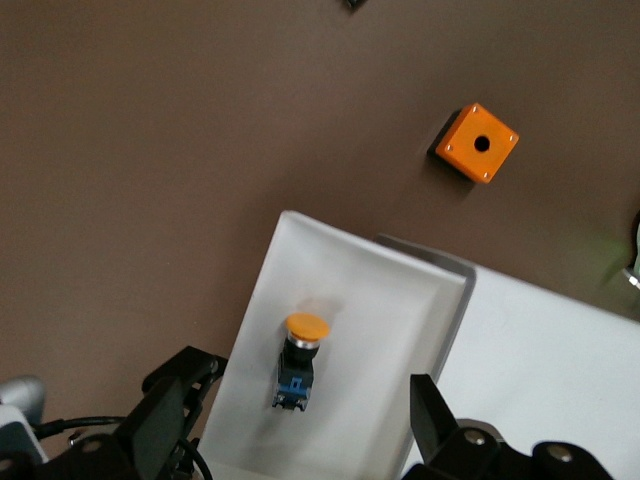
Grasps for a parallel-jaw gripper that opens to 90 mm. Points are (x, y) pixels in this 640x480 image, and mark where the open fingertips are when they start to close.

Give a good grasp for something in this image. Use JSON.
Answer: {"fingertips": [[268, 359], [325, 371]]}

